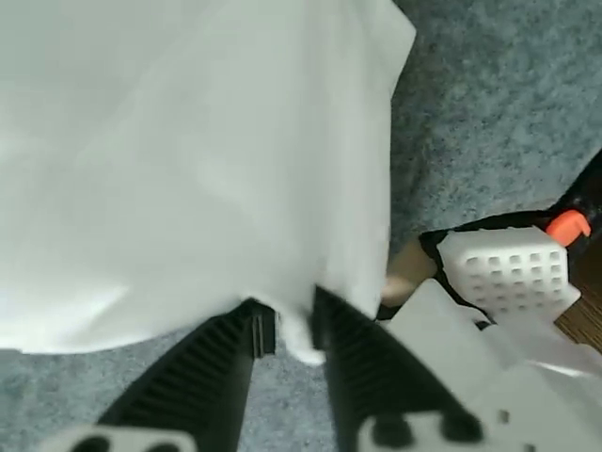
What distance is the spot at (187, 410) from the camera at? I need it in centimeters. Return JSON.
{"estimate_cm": 10.2}
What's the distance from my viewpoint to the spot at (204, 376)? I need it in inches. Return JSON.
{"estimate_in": 4.4}
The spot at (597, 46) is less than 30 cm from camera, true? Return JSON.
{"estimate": true}
